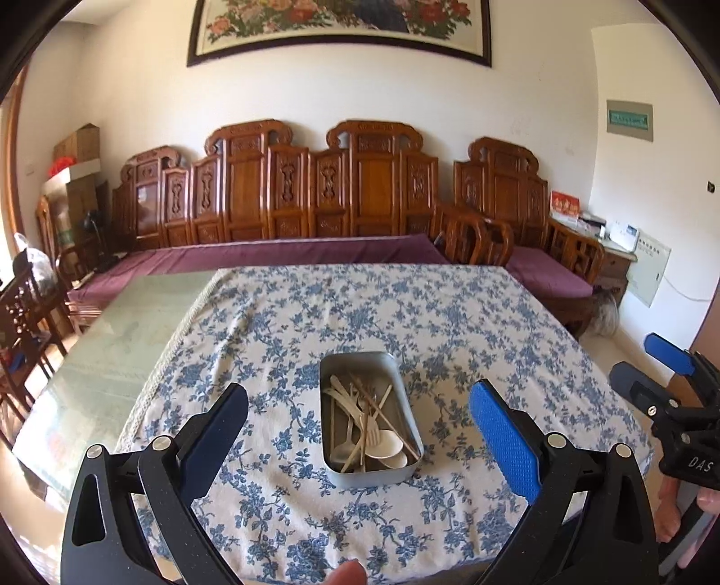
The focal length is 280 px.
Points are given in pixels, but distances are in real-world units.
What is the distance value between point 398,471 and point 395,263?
0.944 meters

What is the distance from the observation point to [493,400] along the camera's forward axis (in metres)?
0.096

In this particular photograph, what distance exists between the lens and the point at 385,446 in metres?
0.327

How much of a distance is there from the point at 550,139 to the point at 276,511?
2.194 metres

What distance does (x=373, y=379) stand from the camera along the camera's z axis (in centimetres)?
46.3

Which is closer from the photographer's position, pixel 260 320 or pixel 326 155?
pixel 260 320

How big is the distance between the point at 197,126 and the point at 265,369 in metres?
1.553

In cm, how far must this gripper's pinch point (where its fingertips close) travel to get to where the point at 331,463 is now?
24.7

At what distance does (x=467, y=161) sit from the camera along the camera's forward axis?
4.401ft

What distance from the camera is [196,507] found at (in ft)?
0.793

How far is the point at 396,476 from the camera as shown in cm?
28.9

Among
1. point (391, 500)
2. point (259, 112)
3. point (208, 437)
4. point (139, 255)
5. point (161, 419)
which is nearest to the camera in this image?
point (208, 437)

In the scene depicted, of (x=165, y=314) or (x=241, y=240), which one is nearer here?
(x=165, y=314)

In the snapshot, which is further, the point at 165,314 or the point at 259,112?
the point at 259,112

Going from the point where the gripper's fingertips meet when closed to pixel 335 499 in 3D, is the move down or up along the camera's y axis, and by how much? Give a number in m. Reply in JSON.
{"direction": "down", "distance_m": 0.207}

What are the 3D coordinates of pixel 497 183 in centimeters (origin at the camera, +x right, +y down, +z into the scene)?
(82.3, -73.0, 138.1)

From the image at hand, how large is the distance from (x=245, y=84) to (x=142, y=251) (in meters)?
1.172

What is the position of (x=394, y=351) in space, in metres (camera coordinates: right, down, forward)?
(0.069, 0.088, 0.528)

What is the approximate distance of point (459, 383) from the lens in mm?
459

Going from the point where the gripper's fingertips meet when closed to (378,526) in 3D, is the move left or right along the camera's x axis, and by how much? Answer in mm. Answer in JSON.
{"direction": "right", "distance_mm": 23}

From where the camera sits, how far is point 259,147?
1246 millimetres

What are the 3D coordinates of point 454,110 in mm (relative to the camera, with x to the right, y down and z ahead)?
(547, -1120, 1229)

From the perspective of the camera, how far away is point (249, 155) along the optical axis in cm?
125.5

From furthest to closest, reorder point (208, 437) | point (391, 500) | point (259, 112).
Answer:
point (259, 112) > point (391, 500) > point (208, 437)

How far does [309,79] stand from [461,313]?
1.430m

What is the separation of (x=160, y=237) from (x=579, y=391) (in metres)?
2.000

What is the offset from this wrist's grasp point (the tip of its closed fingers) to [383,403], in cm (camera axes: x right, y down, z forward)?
(3.8, 11.6, 27.9)
